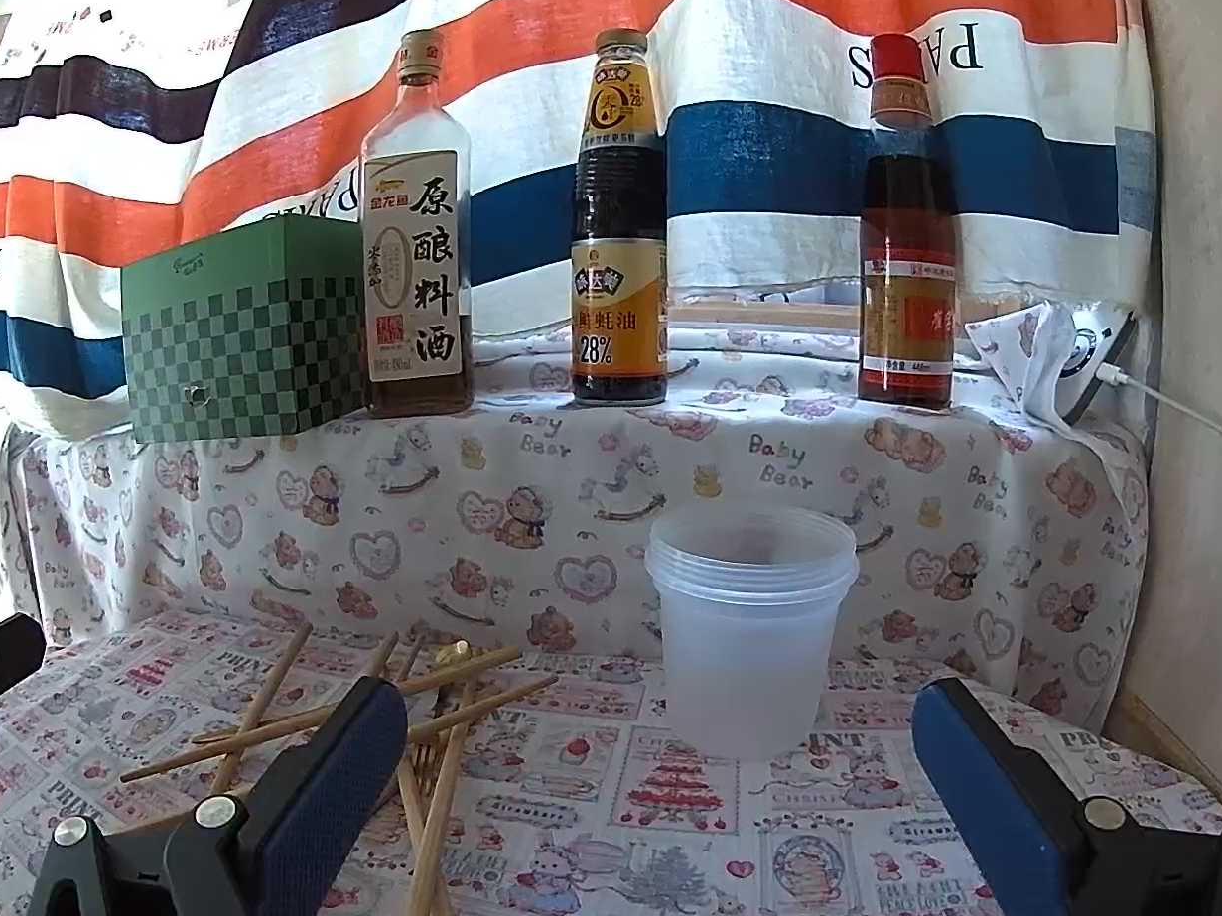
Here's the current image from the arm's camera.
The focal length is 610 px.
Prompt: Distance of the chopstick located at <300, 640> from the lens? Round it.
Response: About 36 cm

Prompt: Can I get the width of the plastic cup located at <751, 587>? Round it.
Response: About 8 cm

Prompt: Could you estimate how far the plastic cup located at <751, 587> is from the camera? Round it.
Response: About 24 cm

